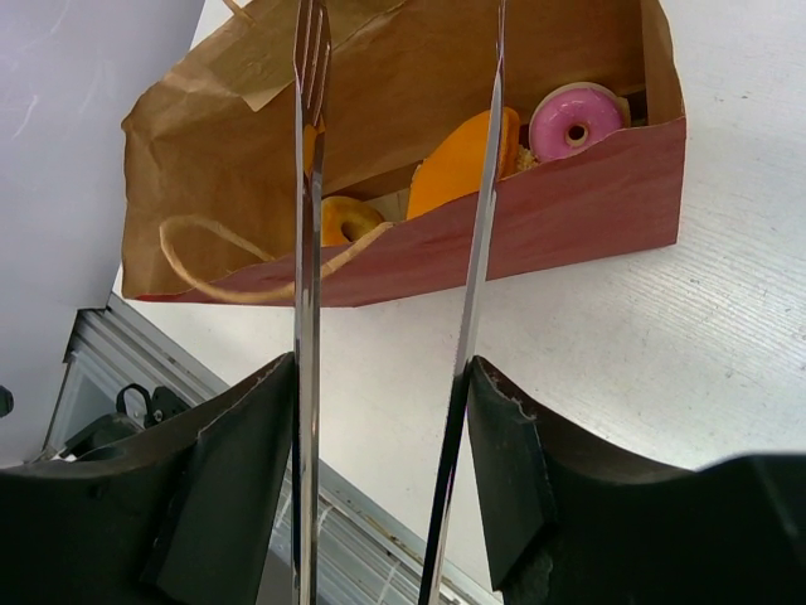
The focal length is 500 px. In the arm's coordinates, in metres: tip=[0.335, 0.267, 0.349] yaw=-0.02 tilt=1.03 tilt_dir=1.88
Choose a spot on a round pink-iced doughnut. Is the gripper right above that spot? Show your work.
Round pink-iced doughnut: pixel (581, 112)
Going straight down, the gripper lands at: (569, 349)
Offset right in the picture ≈ 0.027 m
Offset up in the picture ≈ 0.173 m
Picture right, in the arm's axes = (cos(yaw), sin(yaw)) = (cos(-0.02), sin(-0.02)) = (1.000, -0.020)
Picture up, in the arm's axes = (-sin(yaw), cos(yaw)) = (0.020, 1.000)
Move = offset right * picture right + offset up * picture up = 0.027 * (1.000, -0.020) + 0.173 * (0.020, 1.000) = (0.030, 0.172) m
New position = tip + move = (0.335, 0.267) + (0.030, 0.172) = (0.365, 0.439) m
Distance to move = sqrt(0.030^2 + 0.172^2) = 0.175 m
Lined up (within 0.02 m)? 0.175 >= 0.02, so no
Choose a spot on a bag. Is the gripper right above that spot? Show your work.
Bag: pixel (210, 182)
Going straight down, the gripper lands at: (569, 349)
Offset right in the picture ≈ -0.215 m
Offset up in the picture ≈ 0.122 m
Picture right, in the arm's axes = (cos(yaw), sin(yaw)) = (cos(-0.02), sin(-0.02)) = (1.000, -0.020)
Picture up, in the arm's axes = (-sin(yaw), cos(yaw)) = (0.020, 1.000)
Move = offset right * picture right + offset up * picture up = -0.215 * (1.000, -0.020) + 0.122 * (0.020, 1.000) = (-0.213, 0.126) m
New position = tip + move = (0.335, 0.267) + (-0.213, 0.126) = (0.122, 0.393) m
Distance to move = sqrt((-0.213)^2 + 0.126^2) = 0.247 m
Lined up (within 0.02 m)? 0.247 >= 0.02, so no
